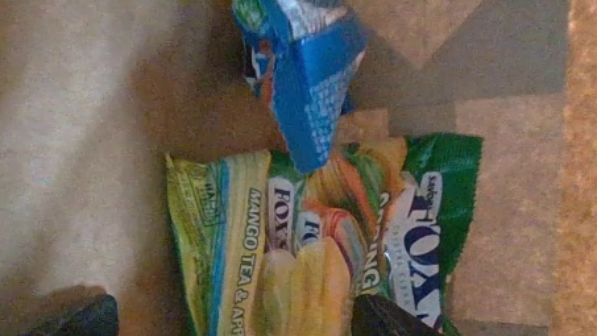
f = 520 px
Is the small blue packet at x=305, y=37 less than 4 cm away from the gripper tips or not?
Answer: no
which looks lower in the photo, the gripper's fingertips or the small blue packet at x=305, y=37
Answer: the gripper's fingertips
